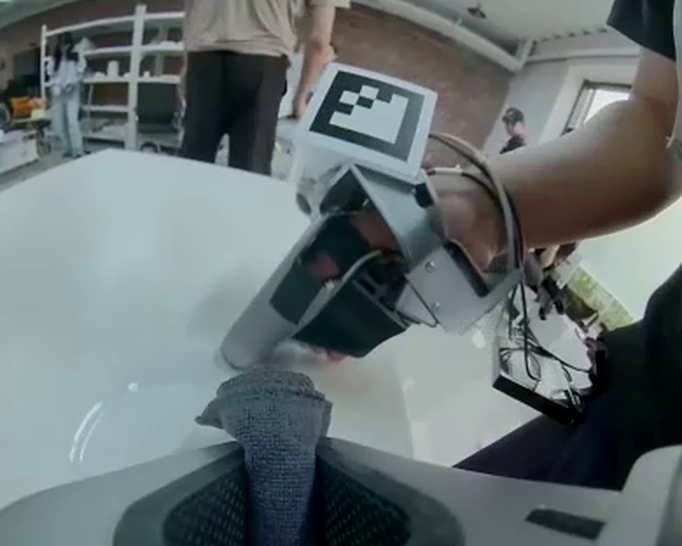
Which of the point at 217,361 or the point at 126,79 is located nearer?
the point at 217,361

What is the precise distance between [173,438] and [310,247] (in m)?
0.14

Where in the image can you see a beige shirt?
[256, 20]

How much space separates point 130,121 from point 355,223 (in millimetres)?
4682

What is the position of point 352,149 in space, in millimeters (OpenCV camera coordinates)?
(7, -63, 133)

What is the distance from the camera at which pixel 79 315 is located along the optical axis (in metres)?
0.15

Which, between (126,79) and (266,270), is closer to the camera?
(266,270)

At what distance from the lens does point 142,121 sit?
2976mm

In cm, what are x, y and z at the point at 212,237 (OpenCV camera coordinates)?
(-16.3, -5.0, 31.4)

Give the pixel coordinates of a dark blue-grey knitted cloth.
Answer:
(273, 412)

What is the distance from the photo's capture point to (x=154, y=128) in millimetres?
3063

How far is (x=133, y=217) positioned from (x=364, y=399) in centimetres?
35.8

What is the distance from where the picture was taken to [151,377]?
141 millimetres

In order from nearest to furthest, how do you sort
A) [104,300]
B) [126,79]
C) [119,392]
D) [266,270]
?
1. [119,392]
2. [104,300]
3. [266,270]
4. [126,79]

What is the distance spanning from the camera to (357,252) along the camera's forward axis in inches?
5.72

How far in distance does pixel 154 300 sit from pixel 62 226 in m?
0.20

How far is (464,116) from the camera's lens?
3938 millimetres

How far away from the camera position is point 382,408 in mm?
196

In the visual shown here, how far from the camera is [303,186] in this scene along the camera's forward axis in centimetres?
18.8
